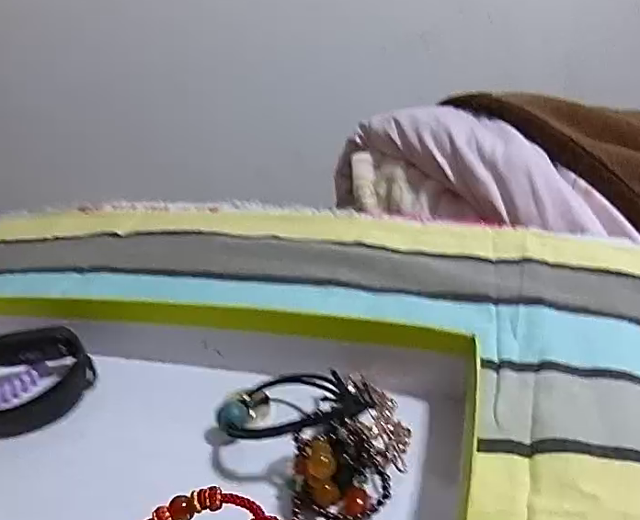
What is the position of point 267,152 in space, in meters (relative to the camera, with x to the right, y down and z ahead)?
(-0.122, -0.261, 1.348)

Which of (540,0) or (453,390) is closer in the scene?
(453,390)

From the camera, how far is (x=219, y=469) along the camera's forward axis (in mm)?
198

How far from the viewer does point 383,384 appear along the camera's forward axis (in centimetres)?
23.1

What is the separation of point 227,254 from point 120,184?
1.033 m

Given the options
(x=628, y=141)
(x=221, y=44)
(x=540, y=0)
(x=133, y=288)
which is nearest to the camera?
(x=133, y=288)

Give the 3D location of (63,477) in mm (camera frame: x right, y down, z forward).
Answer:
(-103, 83, 198)

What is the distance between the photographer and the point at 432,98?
1376 millimetres

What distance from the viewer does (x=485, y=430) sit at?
0.210m

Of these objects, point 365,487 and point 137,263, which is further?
point 137,263

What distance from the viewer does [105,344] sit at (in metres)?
0.266

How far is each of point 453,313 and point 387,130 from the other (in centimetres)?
42.7

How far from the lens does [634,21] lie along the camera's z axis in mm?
1390

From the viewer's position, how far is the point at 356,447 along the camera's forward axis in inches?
7.05

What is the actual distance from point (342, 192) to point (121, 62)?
70.7 centimetres

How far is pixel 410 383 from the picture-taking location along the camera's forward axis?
227mm

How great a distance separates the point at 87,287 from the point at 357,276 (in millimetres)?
168

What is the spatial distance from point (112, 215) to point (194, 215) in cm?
7.7

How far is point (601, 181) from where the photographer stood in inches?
19.88

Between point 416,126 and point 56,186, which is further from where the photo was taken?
point 56,186

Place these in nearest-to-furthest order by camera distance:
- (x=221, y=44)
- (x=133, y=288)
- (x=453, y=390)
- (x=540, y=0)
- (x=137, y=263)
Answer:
(x=453, y=390) → (x=133, y=288) → (x=137, y=263) → (x=221, y=44) → (x=540, y=0)

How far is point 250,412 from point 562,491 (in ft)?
0.407

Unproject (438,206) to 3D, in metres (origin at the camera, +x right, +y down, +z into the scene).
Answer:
(0.123, -0.060, 0.588)
